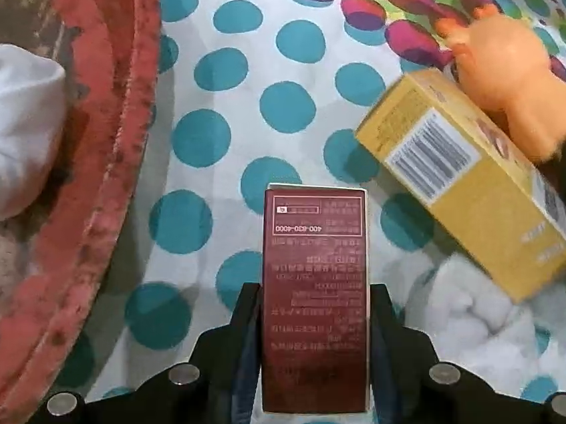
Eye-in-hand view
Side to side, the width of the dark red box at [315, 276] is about 2.8 centimeters.
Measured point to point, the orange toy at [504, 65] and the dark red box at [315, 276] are 12.3 centimeters apart.
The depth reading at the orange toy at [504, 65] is 15.9 centimeters.
